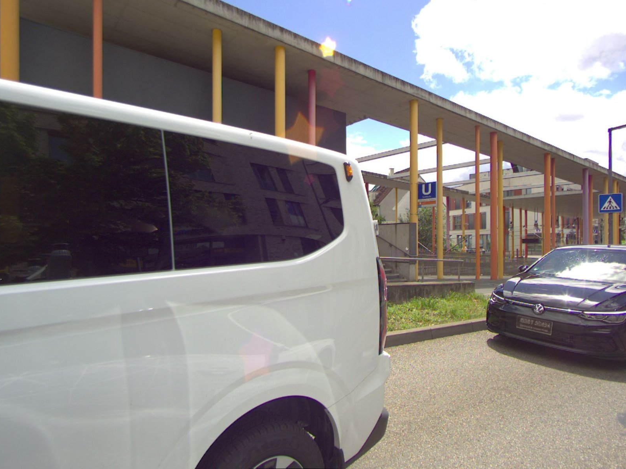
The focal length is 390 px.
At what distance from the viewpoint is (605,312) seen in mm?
4938

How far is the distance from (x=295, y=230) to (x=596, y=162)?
30.7m

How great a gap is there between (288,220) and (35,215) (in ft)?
3.26

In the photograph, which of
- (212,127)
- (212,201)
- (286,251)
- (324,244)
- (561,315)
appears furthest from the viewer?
(561,315)

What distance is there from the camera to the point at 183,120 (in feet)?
4.68

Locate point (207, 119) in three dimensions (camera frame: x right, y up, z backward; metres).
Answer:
(-0.40, 0.42, -1.44)

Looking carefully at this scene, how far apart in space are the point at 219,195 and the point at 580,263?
7686 mm

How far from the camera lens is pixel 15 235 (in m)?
1.10

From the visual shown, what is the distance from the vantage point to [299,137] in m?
1.94

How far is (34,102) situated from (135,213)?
49 cm

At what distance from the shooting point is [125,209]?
52.2 inches

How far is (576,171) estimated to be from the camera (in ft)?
89.7

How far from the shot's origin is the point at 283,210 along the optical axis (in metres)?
1.86

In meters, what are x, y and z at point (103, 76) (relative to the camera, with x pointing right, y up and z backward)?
(-0.78, 0.57, -1.40)

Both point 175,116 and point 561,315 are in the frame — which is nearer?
point 175,116

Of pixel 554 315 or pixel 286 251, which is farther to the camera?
pixel 554 315

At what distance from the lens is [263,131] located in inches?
69.3

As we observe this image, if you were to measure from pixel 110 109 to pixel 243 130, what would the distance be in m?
0.58

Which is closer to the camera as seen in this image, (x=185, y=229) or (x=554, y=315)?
(x=185, y=229)

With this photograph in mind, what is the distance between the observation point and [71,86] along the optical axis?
3.95ft

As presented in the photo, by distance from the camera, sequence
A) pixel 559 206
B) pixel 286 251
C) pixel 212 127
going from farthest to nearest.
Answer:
pixel 559 206
pixel 286 251
pixel 212 127

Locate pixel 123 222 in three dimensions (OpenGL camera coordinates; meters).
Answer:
(-0.65, 0.04, -1.29)

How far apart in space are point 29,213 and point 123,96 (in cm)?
47
